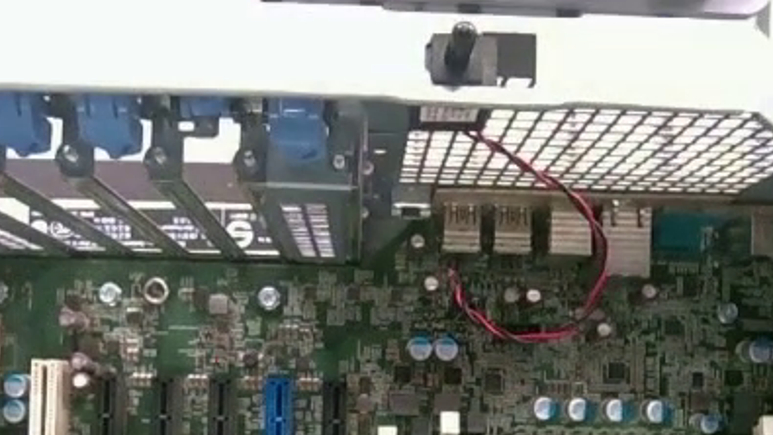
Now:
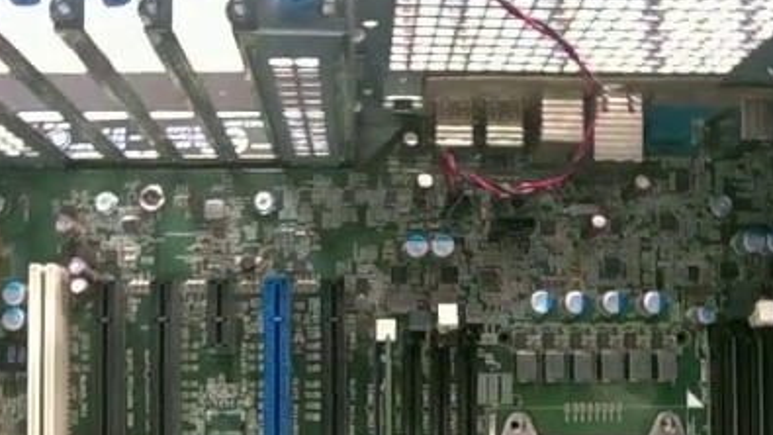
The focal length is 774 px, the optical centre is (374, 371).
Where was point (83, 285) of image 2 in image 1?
[85, 380]
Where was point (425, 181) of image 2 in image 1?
[431, 284]
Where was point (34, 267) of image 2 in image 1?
[36, 362]
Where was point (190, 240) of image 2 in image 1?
[193, 333]
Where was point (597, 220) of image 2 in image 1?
[603, 328]
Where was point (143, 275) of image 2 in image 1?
[145, 368]
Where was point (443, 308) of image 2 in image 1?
[445, 416]
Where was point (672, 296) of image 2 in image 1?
[675, 403]
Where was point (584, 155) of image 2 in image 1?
[591, 268]
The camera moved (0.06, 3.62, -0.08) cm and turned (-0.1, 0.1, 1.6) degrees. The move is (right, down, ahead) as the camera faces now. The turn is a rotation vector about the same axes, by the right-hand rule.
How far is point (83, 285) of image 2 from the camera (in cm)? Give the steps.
Match in image 1: (85, 380)
Lens distortion: small
Without the rotation = (85, 380) rotated by (0.1, -0.1, -1.6) degrees = (84, 387)
Shift in y = 387 - 285 = 102 px
Pixels from centre = 387 - 371 = 16 px
Depth = (focal length * move down - pixels from centre * move ahead) / shift = (774 * 3.62 - 16 * (-0.08)) / 102 = (2801.88 - (-1.28)) / 102 = 2803.16 / 102 = 27.5 cm
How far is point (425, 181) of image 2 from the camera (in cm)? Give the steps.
Match in image 1: (431, 284)
Lens distortion: small
Without the rotation = (431, 284) rotated by (0.1, -0.1, -1.6) degrees = (427, 281)
Shift in y = 281 - 181 = 100 px
Pixels from centre = 281 - 371 = -90 px
Depth = (focal length * move down - pixels from centre * move ahead) / shift = (774 * 3.62 - (-90) * (-0.08)) / 100 = (2801.88 - 7.2) / 100 = 2794.68 / 100 = 27.9 cm
